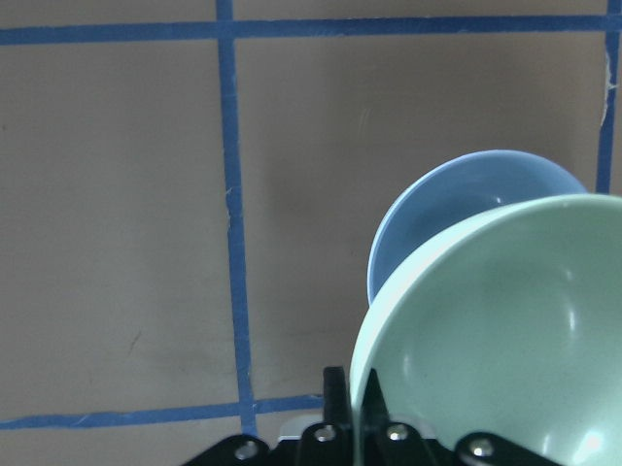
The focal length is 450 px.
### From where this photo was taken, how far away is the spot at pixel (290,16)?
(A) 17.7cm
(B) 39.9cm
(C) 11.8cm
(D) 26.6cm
D

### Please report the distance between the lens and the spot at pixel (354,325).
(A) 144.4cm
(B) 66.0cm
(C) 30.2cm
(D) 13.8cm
C

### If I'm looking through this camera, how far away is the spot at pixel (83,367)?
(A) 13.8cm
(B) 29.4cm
B

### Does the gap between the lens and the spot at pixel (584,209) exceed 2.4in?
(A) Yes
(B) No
A

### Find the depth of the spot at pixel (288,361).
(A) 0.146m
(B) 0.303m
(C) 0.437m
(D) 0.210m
B

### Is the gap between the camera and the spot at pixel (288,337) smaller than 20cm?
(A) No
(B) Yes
A

